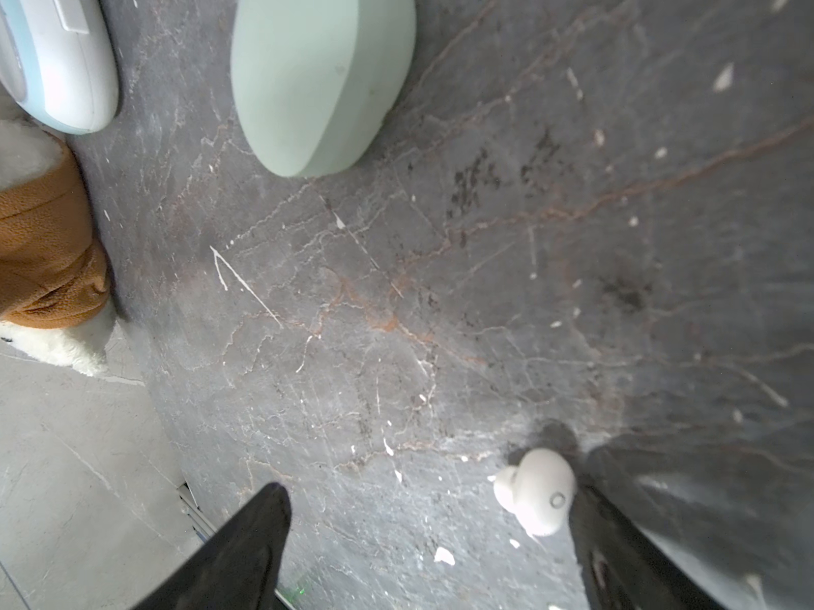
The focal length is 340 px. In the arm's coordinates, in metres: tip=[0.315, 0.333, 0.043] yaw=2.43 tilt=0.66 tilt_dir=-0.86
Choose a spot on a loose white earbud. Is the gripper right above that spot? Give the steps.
Loose white earbud: pixel (537, 491)
Going straight down, the gripper lands at: (482, 435)
Error right in the image: about 0.023 m
Error up in the image: about -0.001 m
Image right, in the arm's axes = (cos(yaw), sin(yaw)) = (cos(2.43), sin(2.43)) = (-0.757, 0.653)
Image up, in the arm's axes = (-sin(yaw), cos(yaw)) = (-0.653, -0.757)
Move = error right * image right + error up * image up = 0.023 * (-0.757, 0.653) + (-0.001) * (-0.653, -0.757) = (-0.017, 0.016) m
Target = tip + move = (0.315, 0.333) + (-0.017, 0.016) = (0.298, 0.349) m
Length of the move = sqrt((-0.017)^2 + 0.016^2) = 0.023 m
Lined up (within 0.02 m)? 0.023 >= 0.02, so no
